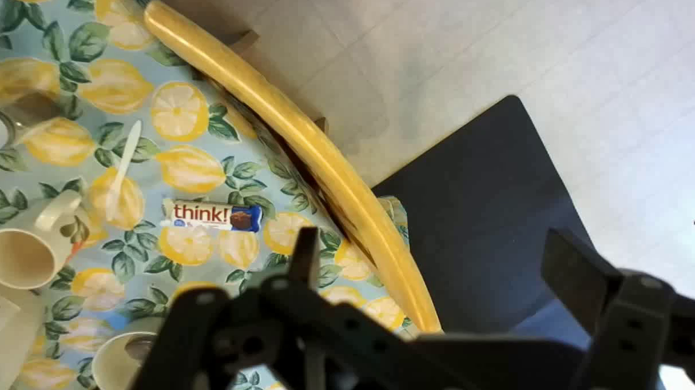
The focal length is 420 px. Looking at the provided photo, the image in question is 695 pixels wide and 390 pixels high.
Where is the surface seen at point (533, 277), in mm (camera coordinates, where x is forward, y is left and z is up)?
(1577, -704, -312)

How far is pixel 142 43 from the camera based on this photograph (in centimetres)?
52.0

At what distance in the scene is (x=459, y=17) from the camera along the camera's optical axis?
1246mm

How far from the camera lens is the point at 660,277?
5.513 ft

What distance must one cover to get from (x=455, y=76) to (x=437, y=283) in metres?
0.738

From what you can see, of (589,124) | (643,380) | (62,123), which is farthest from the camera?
(589,124)

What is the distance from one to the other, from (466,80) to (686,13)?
2.338ft

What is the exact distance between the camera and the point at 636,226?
1580 millimetres

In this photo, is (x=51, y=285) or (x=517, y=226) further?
(x=517, y=226)

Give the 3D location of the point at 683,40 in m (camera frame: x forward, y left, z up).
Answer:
(1.325, -1.075, 0.495)

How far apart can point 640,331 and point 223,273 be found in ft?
2.047

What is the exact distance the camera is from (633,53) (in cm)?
132.8

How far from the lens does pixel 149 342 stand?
660mm

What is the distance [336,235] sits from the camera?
0.652 meters

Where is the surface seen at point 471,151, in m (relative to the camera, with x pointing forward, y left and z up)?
(1.376, -0.409, 0.145)

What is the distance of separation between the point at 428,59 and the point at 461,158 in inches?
13.28

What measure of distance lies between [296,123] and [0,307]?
1.611 ft

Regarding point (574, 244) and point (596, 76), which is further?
point (596, 76)

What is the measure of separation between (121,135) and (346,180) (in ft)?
1.108

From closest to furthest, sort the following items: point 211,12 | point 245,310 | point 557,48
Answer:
point 245,310 → point 211,12 → point 557,48

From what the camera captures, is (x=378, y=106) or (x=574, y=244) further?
(x=378, y=106)

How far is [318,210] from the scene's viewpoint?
2.086 feet

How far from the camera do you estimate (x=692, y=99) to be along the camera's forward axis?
1.406m
